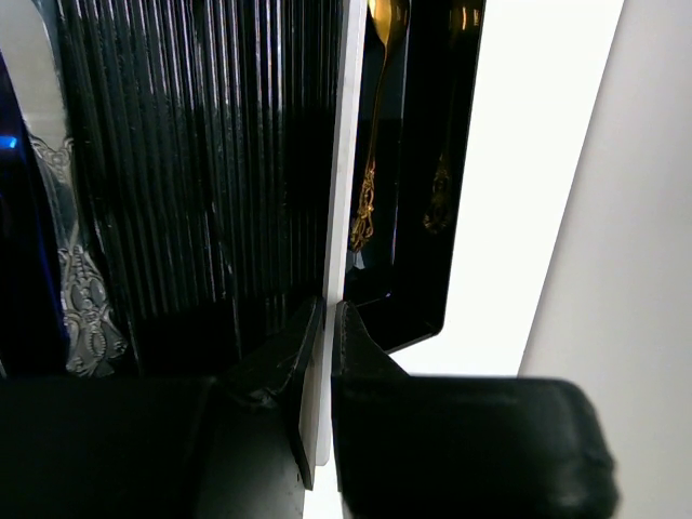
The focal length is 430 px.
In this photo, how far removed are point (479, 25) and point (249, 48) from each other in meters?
0.105

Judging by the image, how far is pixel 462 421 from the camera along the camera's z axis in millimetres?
32

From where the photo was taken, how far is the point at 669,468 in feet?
1.122

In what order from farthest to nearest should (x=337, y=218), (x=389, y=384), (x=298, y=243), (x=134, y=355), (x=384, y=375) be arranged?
(x=298, y=243) → (x=134, y=355) → (x=337, y=218) → (x=384, y=375) → (x=389, y=384)

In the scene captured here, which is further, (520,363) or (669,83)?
(520,363)

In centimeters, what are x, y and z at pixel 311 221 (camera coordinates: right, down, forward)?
(-1.9, -2.3, 23.2)

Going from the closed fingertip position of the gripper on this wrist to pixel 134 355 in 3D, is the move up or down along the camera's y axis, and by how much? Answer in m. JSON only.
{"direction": "down", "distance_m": 0.027}

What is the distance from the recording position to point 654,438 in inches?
13.68

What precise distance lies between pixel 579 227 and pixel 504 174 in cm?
11.2

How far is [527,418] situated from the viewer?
1.26 inches

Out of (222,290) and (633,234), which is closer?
(222,290)

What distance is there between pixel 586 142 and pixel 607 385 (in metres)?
0.215

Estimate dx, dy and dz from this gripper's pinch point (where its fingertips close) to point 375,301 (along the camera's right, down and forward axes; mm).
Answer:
(26, 8, 132)

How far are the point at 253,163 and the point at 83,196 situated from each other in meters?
0.072

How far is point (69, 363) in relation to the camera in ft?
0.597

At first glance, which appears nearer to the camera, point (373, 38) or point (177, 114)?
point (177, 114)

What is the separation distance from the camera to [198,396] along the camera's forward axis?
0.116ft

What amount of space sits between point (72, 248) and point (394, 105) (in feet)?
0.564

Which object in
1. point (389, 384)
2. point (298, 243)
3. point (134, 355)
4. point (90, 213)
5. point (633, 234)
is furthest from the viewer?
point (633, 234)

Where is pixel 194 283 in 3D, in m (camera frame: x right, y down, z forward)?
(-0.074, 0.010, 0.206)

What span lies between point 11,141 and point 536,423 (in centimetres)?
18.3

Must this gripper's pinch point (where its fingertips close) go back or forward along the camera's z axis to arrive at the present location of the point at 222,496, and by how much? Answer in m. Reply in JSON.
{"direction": "back", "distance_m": 0.107}

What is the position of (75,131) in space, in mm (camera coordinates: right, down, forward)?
(-101, -49, 157)

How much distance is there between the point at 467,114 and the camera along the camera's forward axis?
8.10 inches

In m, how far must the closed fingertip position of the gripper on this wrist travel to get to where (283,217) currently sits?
0.086

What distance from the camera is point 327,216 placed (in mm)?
232

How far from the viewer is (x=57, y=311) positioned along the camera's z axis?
173 mm
